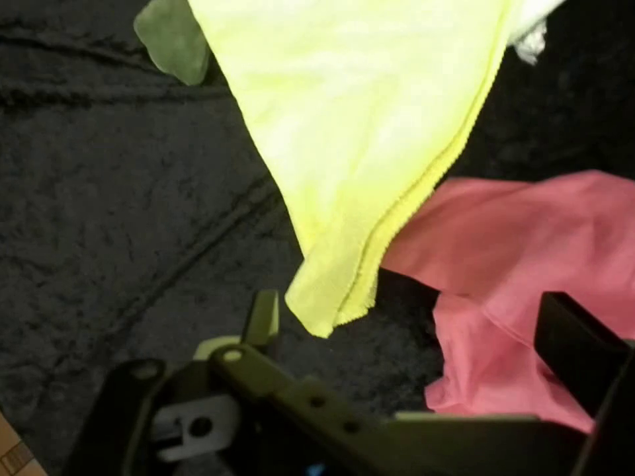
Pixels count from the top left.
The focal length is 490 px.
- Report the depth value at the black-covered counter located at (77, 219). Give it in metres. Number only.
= 0.371
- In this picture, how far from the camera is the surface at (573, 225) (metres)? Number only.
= 0.283
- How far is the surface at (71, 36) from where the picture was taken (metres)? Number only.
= 0.343
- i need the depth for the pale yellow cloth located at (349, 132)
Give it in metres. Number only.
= 0.274
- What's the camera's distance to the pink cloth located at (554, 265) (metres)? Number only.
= 0.282
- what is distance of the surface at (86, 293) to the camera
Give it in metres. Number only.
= 0.384
